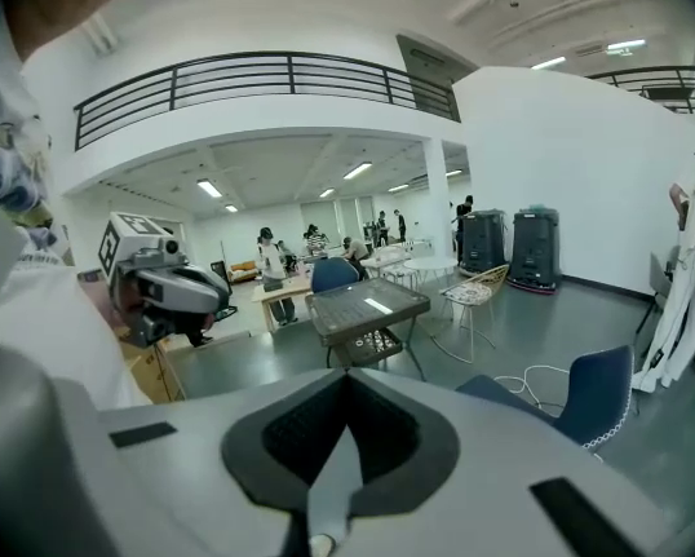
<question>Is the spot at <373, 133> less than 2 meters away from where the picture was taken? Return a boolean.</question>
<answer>false</answer>
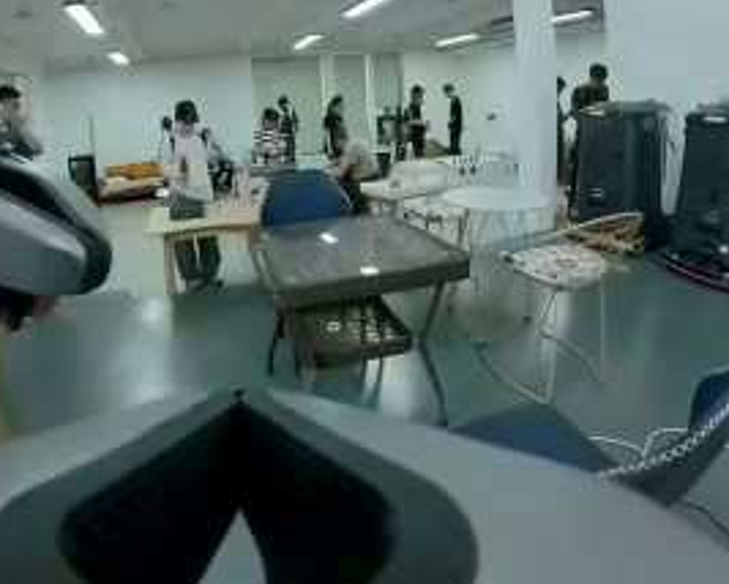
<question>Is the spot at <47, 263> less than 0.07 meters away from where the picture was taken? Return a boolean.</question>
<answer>false</answer>
